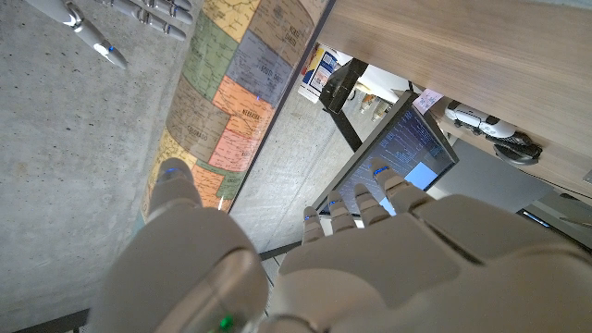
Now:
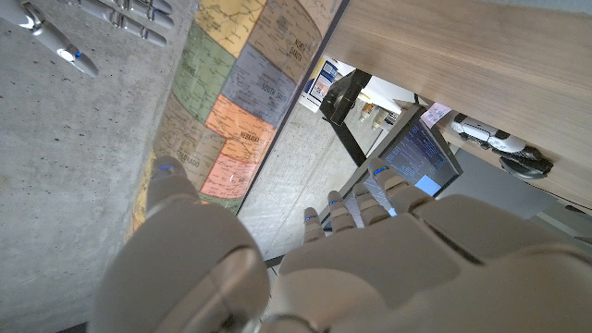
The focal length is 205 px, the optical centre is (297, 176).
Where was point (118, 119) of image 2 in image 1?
[125, 109]
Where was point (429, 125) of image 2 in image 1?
[422, 111]
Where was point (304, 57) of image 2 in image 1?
[298, 43]
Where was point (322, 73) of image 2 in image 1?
[322, 64]
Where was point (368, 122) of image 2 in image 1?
[368, 114]
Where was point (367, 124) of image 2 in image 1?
[368, 116]
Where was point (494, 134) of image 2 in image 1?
[485, 120]
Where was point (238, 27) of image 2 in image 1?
[240, 15]
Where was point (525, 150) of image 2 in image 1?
[515, 135]
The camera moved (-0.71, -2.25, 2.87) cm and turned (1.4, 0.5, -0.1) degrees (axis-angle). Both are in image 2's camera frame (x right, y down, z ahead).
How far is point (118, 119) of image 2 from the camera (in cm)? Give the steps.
Same point in image 1: (125, 109)
Lens distortion: small
With the camera's turn undone = (125, 109) rotated by (-1.4, -0.5, 0.1) degrees = (123, 114)
Shift in x = 123 − 118 = 5 px, too small to triangulate
Estimated depth ≈ 70.4 cm
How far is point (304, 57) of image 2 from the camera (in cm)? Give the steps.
Same point in image 1: (298, 43)
Lens distortion: small, but non-square pixels can throw off triangulation
Estimated depth ≈ 19.5 cm
